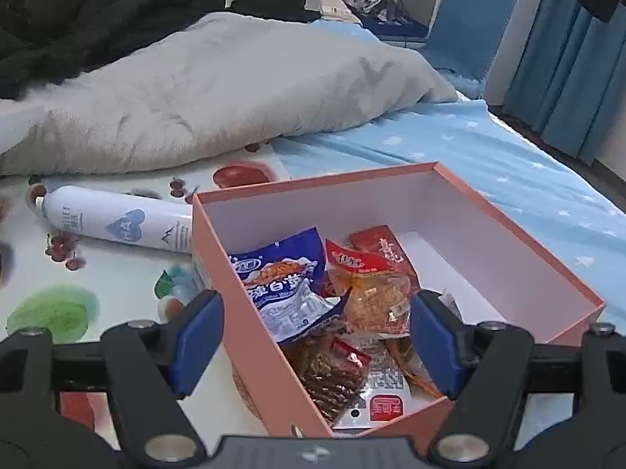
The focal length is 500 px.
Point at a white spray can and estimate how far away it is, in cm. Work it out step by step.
Position in the image: (120, 224)
Endpoints: (109, 242), (117, 192)
Apparent span = √((117 − 109)² + (242 − 192)²) = 51 px
Actual span ≈ 6.1 cm
Depth = focal length × actual span / apparent span = 500 × 6.1 / 51 = 59.8 cm
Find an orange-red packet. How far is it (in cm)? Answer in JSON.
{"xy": [372, 292], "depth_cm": 51.8}
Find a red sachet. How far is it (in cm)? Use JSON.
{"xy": [378, 247], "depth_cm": 64.4}
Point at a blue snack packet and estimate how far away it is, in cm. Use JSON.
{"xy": [282, 276], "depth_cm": 53.4}
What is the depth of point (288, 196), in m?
0.572
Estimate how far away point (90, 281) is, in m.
0.523
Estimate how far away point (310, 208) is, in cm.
59.8
